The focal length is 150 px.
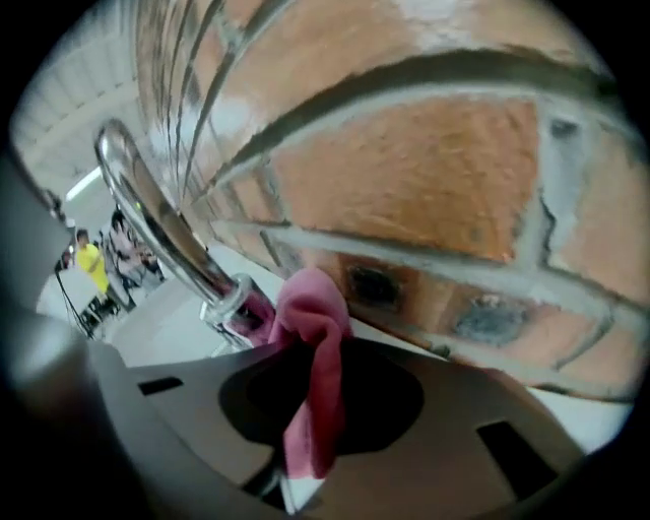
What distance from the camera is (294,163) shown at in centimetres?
6.5

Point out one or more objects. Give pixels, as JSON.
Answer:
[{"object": "pink cloth", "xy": [316, 375]}, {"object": "curved spout", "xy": [152, 207]}]

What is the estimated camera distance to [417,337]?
0.287 ft

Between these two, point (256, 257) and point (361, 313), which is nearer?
point (361, 313)

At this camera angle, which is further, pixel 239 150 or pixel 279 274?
pixel 279 274

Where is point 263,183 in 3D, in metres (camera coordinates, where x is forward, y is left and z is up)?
(0.091, 0.040, 0.048)

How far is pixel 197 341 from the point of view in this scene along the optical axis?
0.209 meters

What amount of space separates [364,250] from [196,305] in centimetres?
38.3

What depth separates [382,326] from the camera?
10.7cm

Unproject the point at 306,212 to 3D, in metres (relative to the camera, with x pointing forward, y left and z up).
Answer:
(0.083, 0.010, 0.025)

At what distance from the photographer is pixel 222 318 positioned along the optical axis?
0.255ft

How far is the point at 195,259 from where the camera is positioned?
6.6 cm

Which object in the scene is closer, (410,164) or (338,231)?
(410,164)

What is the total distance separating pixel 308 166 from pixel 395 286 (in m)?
0.073

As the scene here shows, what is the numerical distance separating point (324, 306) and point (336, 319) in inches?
0.50

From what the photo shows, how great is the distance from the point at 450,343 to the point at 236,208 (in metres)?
0.219

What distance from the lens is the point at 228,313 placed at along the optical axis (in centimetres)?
7.8

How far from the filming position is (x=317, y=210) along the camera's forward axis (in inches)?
3.02
